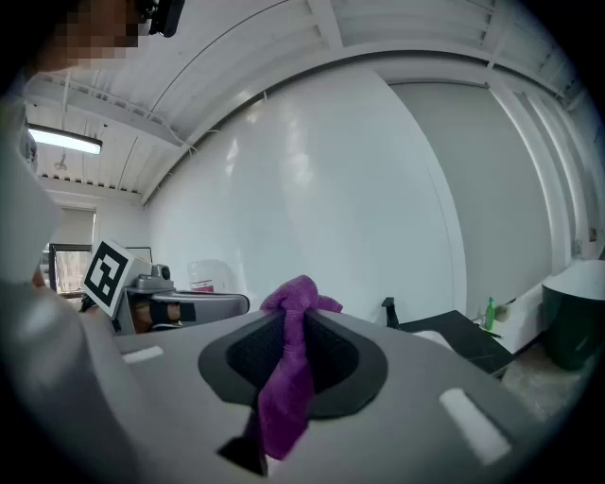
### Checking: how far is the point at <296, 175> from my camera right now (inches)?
35.3 inches.

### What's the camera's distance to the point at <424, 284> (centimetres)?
61.5 centimetres.

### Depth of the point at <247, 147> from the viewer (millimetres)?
1074 millimetres.

